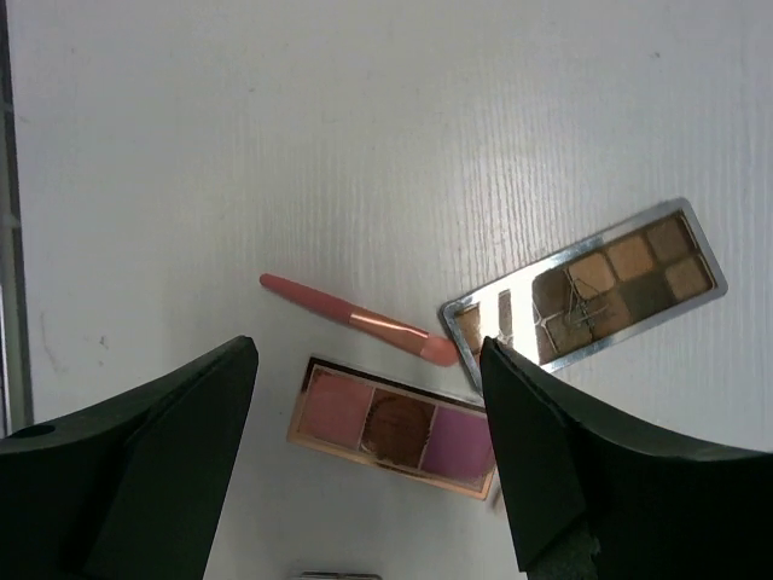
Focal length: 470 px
If you subtract the horizontal image position of the pink palette @ (394,424) from that of the multicolour palette @ (586,284), measured from the left edge, is the result positive?
Answer: yes
If the multicolour palette @ (586,284) and the pink palette @ (394,424) were swept leftward together in the camera's view, which of the multicolour palette @ (586,284) or the pink palette @ (394,424) would be at the back, liable to be bumped from behind?
Answer: the multicolour palette
If fog creeps into the image from the top edge, which of the pink palette @ (394,424) or the multicolour palette @ (586,284) is swallowed first?
Answer: the multicolour palette
